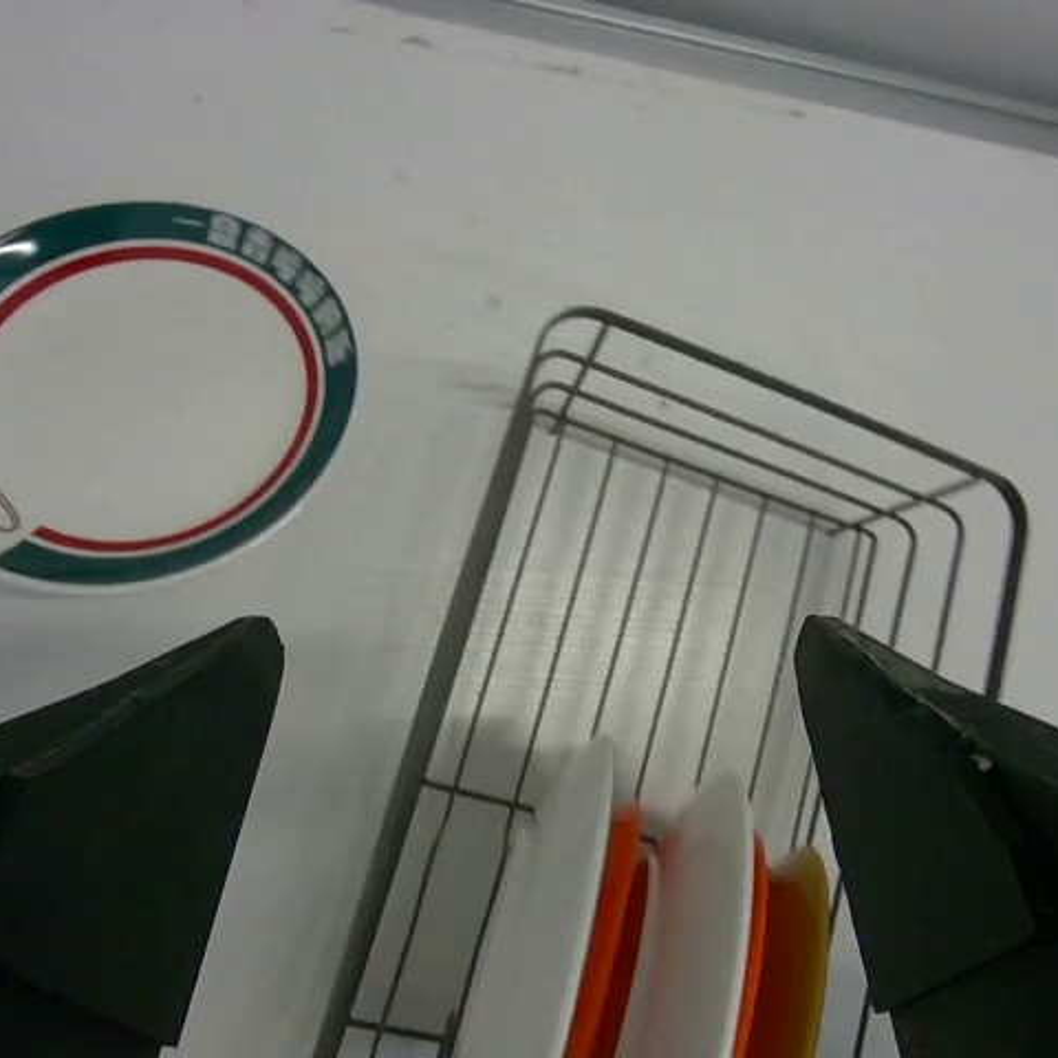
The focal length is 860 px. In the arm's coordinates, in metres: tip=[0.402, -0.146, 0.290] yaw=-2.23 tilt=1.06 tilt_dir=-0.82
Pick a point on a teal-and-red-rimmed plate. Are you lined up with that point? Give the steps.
Teal-and-red-rimmed plate: at (115, 395)
Where the gripper would land if it went straight down: (394, 661)
Offset right in the image: about -0.132 m
Offset up in the image: about 0.121 m
Image right, in the arm's axes = (cos(yaw), sin(yaw)) = (cos(-2.23), sin(-2.23)) = (-0.612, -0.790)
Image up, in the arm's axes = (-sin(yaw), cos(yaw)) = (0.790, -0.612)
Move = offset right * image right + offset up * image up = -0.132 * (-0.612, -0.790) + 0.121 * (0.790, -0.612) = (0.176, 0.030) m
New position = tip + move = (0.402, -0.146) + (0.176, 0.030) = (0.578, -0.116) m
Distance to move = sqrt(0.176^2 + 0.030^2) = 0.179 m
Lined up (within 0.02 m)? 0.179 >= 0.02, so no
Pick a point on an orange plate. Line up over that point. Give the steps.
Orange plate: at (796, 915)
Where the gripper would land if it went straight down: (394, 661)
Offset right in the image: about 0.146 m
Offset up in the image: about -0.100 m
Image right, in the arm's axes = (cos(yaw), sin(yaw)) = (cos(-2.23), sin(-2.23)) = (-0.612, -0.790)
Image up, in the arm's axes = (-sin(yaw), cos(yaw)) = (0.790, -0.612)
Move = offset right * image right + offset up * image up = 0.146 * (-0.612, -0.790) + (-0.100) * (0.790, -0.612) = (-0.168, -0.054) m
New position = tip + move = (0.402, -0.146) + (-0.168, -0.054) = (0.234, -0.200) m
Distance to move = sqrt((-0.168)^2 + (-0.054)^2) = 0.176 m
Lined up to begin with (within 0.02 m)? 0.176 >= 0.02, so no
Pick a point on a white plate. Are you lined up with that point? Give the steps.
White plate: at (708, 849)
Where the gripper would land if it went straight down: (394, 661)
Offset right in the image: about 0.102 m
Offset up in the image: about -0.069 m
Image right, in the arm's axes = (cos(yaw), sin(yaw)) = (cos(-2.23), sin(-2.23)) = (-0.612, -0.790)
Image up, in the arm's axes = (-sin(yaw), cos(yaw)) = (0.790, -0.612)
Move = offset right * image right + offset up * image up = 0.102 * (-0.612, -0.790) + (-0.069) * (0.790, -0.612) = (-0.117, -0.038) m
New position = tip + move = (0.402, -0.146) + (-0.117, -0.038) = (0.285, -0.184) m
Distance to move = sqrt((-0.117)^2 + (-0.038)^2) = 0.123 m
Lined up (within 0.02 m)? 0.123 >= 0.02, so no
